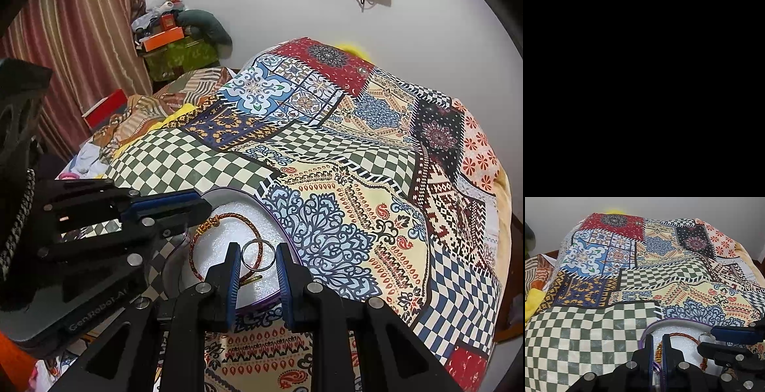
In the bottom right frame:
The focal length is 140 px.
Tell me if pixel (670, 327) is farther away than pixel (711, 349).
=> yes
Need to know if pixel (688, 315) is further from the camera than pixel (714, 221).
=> no
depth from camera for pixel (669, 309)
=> 19.1 centimeters
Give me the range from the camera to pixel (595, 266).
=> 33.3 centimeters
